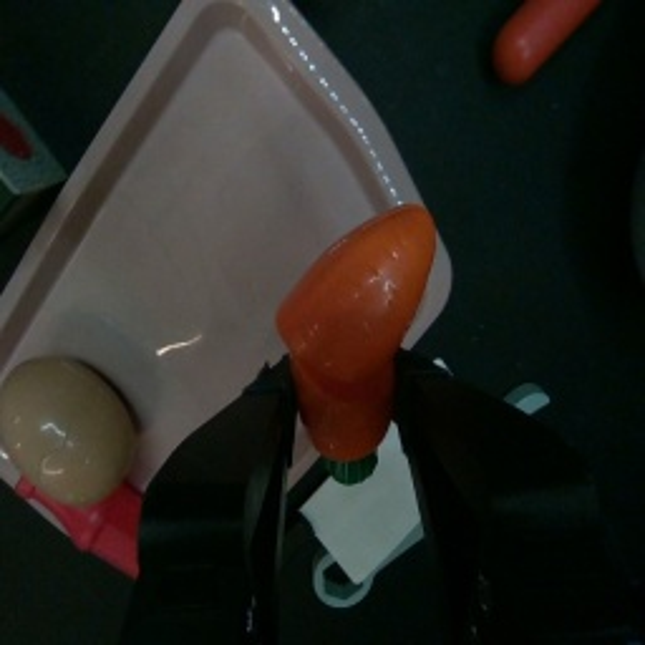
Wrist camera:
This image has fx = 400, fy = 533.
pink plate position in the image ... (177, 228)
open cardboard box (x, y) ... not in the image
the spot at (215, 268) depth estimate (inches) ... 7.0
